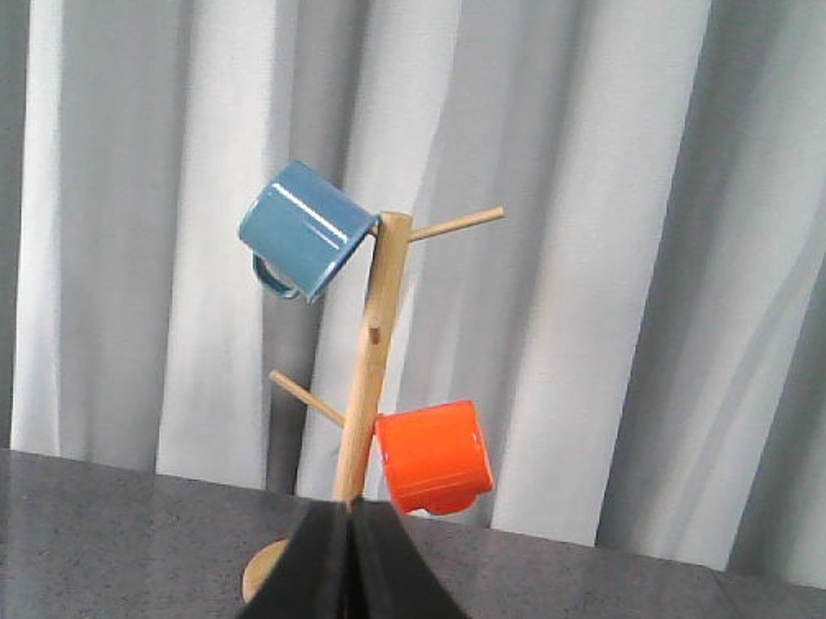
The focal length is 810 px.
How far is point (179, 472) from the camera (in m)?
0.753
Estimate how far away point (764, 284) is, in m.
0.642
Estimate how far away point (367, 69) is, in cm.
65.8
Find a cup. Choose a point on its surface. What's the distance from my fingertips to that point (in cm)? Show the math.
Where the fingertips would meet: at (366, 587), depth ≈ 11.7 cm
Cup: at (302, 227), depth ≈ 50.5 cm
Forward = object depth − fingertip depth = 50.5 − 11.7 = 38.8 cm
Right of the fingertips ≈ -3.0 cm
Down from the fingertips ≈ -11.8 cm
Distance = √(forward² + right² + down²) = √(38.8² + (-3.0)² + (-11.8)²) = 40.7 cm
